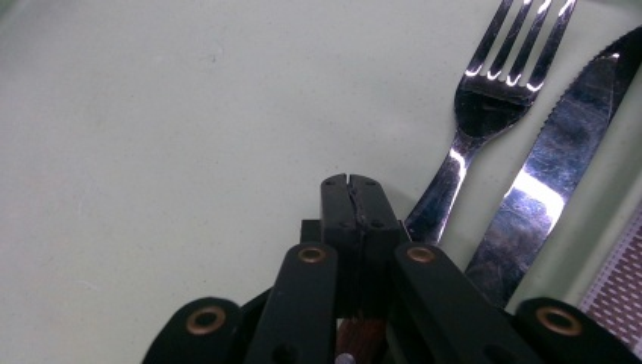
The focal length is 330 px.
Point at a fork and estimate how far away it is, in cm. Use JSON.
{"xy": [494, 97], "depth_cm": 11.0}
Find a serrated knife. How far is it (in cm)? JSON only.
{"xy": [574, 131], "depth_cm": 9.6}
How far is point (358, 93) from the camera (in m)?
0.129
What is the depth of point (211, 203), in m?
0.134
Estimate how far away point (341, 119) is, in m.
0.128
